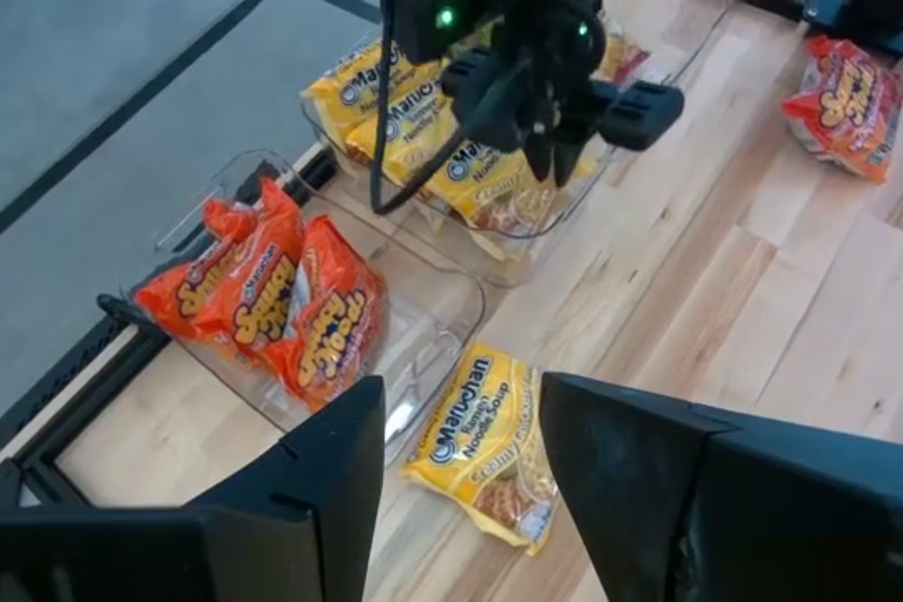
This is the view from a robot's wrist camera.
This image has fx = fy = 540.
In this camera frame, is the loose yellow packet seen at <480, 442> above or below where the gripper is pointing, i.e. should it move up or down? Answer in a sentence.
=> The gripper should go down.
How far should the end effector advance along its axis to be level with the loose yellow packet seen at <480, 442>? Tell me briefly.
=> The loose yellow packet seen at <480, 442>: 24.3 centimeters.
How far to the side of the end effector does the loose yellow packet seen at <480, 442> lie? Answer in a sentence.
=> My estimate is 4.0 centimeters right.
